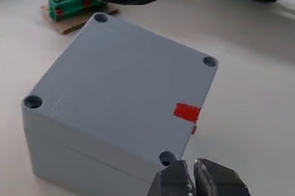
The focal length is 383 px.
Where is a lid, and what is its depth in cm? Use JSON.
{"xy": [119, 79], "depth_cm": 17.9}
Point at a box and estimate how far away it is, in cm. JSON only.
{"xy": [99, 164], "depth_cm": 17.2}
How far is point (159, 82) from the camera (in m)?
0.18
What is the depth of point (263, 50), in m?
0.30
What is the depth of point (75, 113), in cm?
16.2
